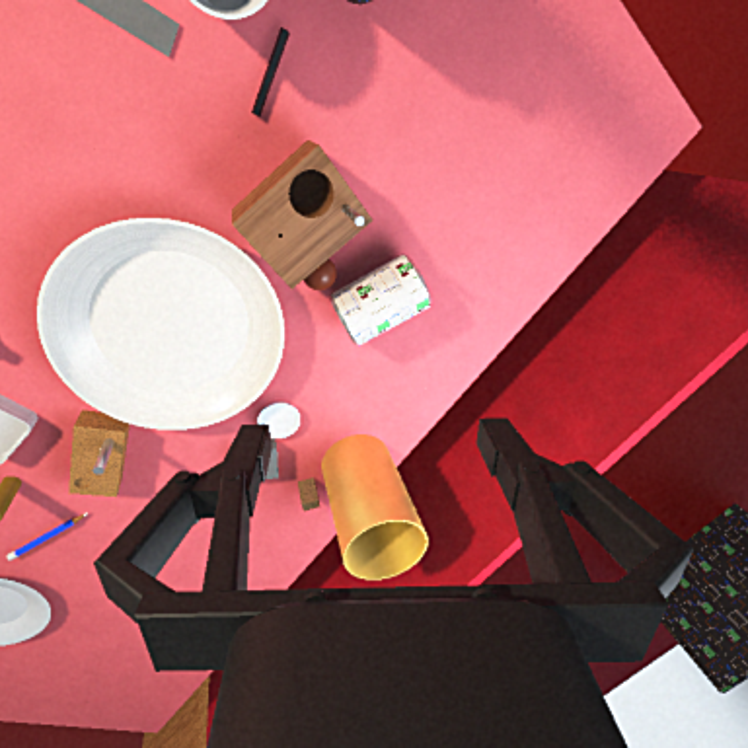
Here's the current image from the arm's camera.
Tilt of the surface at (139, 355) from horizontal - 0°
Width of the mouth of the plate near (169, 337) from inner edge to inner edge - 266 millimetres
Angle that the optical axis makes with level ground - 56°
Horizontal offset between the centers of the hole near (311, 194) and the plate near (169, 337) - 235 millimetres
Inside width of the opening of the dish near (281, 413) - 58 millimetres
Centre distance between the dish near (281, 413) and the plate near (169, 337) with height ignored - 201 millimetres
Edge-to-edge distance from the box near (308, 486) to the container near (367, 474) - 17 millimetres
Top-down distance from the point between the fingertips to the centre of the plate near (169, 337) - 195 millimetres
